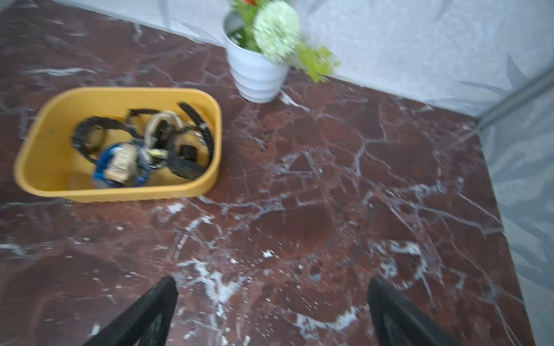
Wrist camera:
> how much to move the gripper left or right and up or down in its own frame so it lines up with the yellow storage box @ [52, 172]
Aligning the claw with the yellow storage box @ [52, 172] in gripper coordinates takes 31 cm to the left and 3 cm down.
